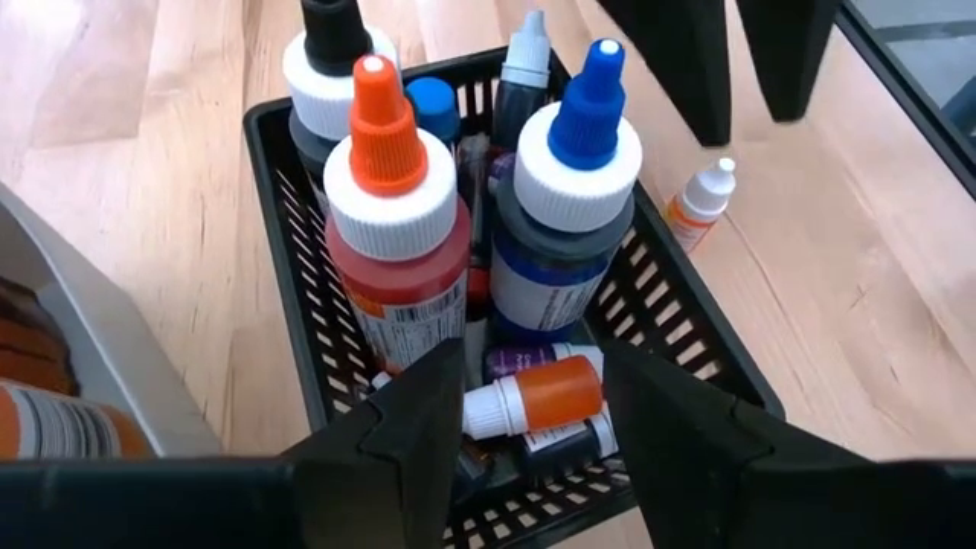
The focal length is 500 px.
**Can you tell how far the orange-tipped bottle at 398,226 is from the camera?**
95mm

**In the tool frame, what's the up-or-down component of the offset to the small bottle at 696,206 from the tool axis?**
18mm up

**Quick check: fingertips to the small bottle at 696,206, along the approach axis, how far?**
86mm

**You're trying to reach the small bottle at 696,206. Move left or right?**
right

